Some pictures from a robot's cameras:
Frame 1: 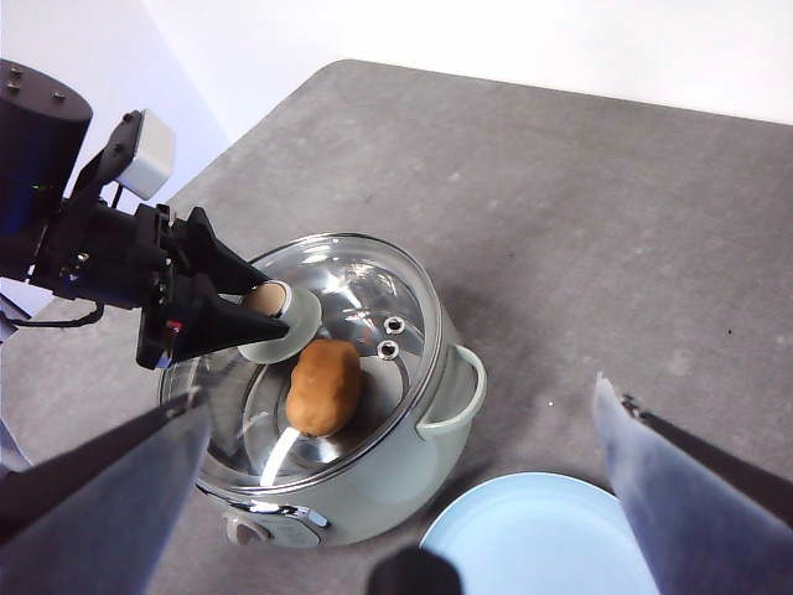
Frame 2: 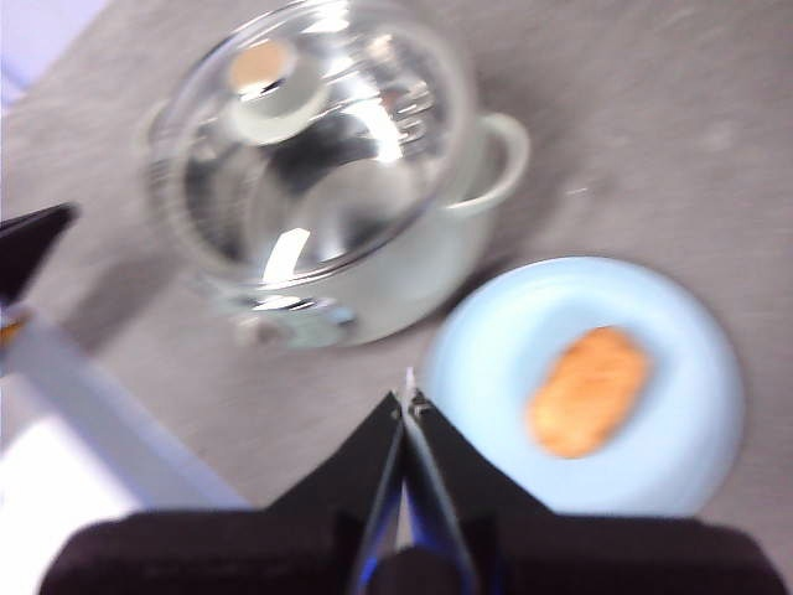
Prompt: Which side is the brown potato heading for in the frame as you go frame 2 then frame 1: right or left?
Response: left

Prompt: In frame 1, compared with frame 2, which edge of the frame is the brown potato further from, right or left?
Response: right

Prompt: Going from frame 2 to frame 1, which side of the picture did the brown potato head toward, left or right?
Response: left

